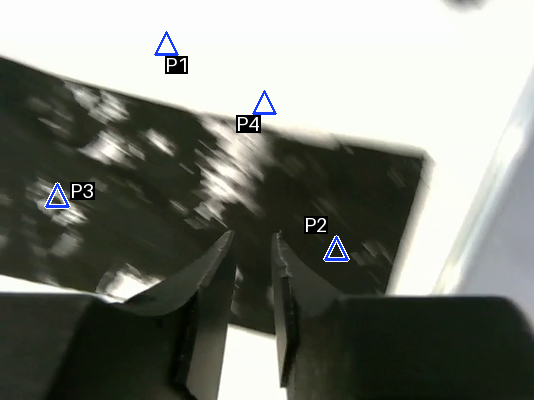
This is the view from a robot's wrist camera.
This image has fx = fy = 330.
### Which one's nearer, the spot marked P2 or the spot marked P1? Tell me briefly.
the spot marked P1

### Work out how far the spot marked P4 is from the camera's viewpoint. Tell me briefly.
Maybe 21.1 cm.

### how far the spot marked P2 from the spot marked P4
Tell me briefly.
11.4 cm

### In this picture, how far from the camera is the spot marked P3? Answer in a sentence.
The camera is 24.1 cm from the spot marked P3.

